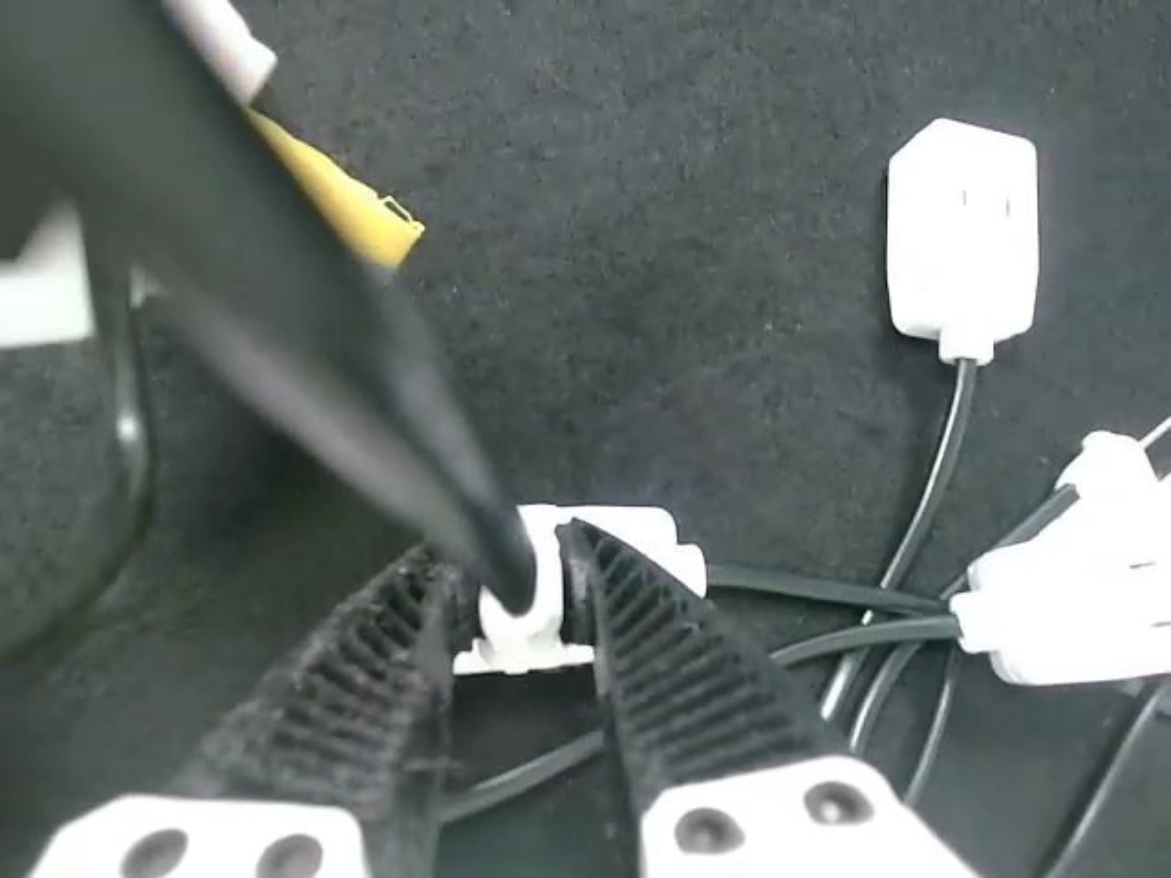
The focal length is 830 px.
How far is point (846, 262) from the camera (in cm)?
20.6
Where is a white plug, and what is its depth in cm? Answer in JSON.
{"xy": [961, 187], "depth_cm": 19.2}
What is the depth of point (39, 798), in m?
0.154
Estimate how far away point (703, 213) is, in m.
0.201
